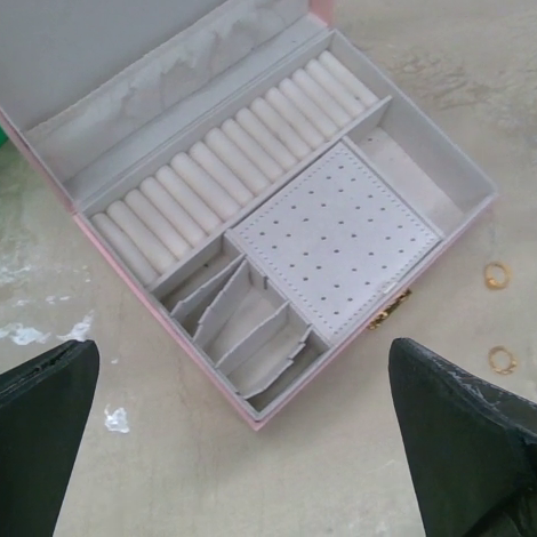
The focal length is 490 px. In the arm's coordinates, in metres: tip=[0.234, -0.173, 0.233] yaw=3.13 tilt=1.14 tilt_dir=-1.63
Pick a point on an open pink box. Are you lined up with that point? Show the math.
Open pink box: at (472, 205)
Where the gripper would land, going straight down: (226, 385)
Gap right in the picture ≈ 0.176 m
Gap up in the picture ≈ 0.130 m
Picture right, in the arm's axes = (cos(yaw), sin(yaw)) = (cos(3.13), sin(3.13)) = (-1.000, 0.012)
Picture up, in the arm's axes = (-sin(yaw), cos(yaw)) = (-0.012, -1.000)
Move = gap right × picture right + gap up × picture up = 0.176 × (-1.000, 0.012) + 0.130 × (-0.012, -1.000) = (-0.178, -0.128) m
New position = tip + move = (0.234, -0.173) + (-0.178, -0.128) = (0.056, -0.301) m
Length of the move = √((-0.178)² + (-0.128)²) = 0.219 m
Lined up (within 0.02 m)? 0.219 ≥ 0.02, so no
